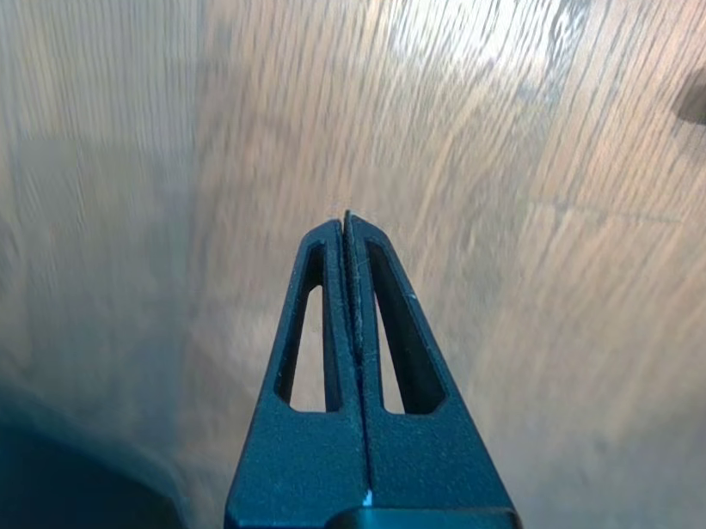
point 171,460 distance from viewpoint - 522 millimeters.
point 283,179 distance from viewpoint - 412 millimeters.
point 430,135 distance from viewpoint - 409 millimeters.
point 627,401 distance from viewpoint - 540 millimeters.
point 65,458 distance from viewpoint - 444 millimeters.
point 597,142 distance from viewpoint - 427 millimeters.
